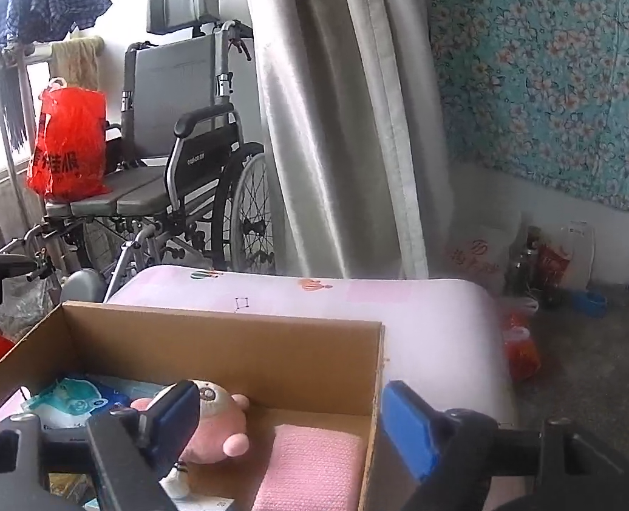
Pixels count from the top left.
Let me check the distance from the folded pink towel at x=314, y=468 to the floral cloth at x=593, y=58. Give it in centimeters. About 153.1 cm.
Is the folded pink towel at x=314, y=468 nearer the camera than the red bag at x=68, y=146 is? Yes
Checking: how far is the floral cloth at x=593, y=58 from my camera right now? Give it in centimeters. It's roughly 120.7 cm from the lens.
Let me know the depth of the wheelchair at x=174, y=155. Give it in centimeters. 112.6 cm from the camera.
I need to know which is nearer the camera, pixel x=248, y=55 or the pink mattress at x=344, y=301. The pink mattress at x=344, y=301 is nearer the lens.
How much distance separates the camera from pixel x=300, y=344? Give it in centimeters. I'd estimate 43.9 cm.
